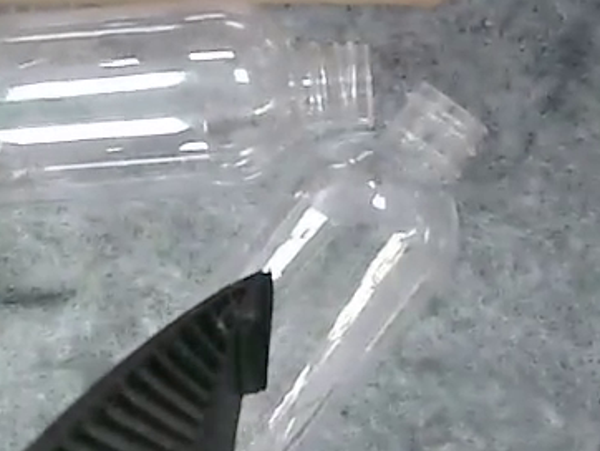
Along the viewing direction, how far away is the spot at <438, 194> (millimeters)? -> I'd estimate 180 mm.
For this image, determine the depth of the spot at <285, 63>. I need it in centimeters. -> Approximately 17.8 cm.
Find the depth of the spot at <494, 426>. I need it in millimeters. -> 189 mm, roughly.
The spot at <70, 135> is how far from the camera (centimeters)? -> About 18.7 cm from the camera.
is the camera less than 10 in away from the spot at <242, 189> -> Yes
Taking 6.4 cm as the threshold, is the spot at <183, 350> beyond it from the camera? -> Yes
